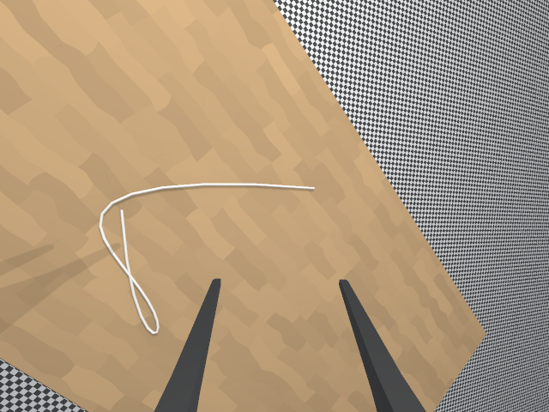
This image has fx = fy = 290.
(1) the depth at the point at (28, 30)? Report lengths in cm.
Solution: 30.3 cm
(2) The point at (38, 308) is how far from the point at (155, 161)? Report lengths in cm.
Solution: 21.1 cm
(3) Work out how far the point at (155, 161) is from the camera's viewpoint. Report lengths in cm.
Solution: 36.0 cm
